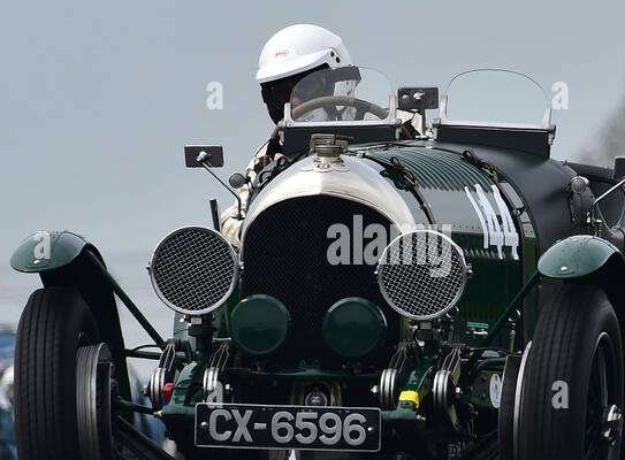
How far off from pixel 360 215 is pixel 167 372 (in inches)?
42.9

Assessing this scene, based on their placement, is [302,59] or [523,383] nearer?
[523,383]

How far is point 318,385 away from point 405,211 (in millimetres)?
831

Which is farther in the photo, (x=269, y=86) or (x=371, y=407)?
(x=269, y=86)

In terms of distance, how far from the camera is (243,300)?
12.8 m

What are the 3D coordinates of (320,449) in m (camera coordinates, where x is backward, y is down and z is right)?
(-12.10, 0.89, 0.03)

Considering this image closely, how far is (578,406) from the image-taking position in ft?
38.3

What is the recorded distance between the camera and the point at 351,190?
12.7 meters

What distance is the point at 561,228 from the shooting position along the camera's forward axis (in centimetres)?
1387

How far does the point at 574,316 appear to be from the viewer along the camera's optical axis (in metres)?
11.9

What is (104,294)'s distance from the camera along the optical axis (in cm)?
1296

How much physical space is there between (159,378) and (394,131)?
1733 mm

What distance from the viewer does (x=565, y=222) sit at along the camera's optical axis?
13940 millimetres

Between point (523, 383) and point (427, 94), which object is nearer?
point (523, 383)

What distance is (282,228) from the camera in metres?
12.8

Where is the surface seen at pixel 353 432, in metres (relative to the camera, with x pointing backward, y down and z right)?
(-12.08, 0.82, 0.17)

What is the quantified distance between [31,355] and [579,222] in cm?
294

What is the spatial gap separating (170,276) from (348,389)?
896mm

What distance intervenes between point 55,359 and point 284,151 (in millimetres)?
1964

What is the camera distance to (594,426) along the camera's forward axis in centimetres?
1232

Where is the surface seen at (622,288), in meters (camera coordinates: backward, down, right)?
(-12.59, 0.24, 1.30)
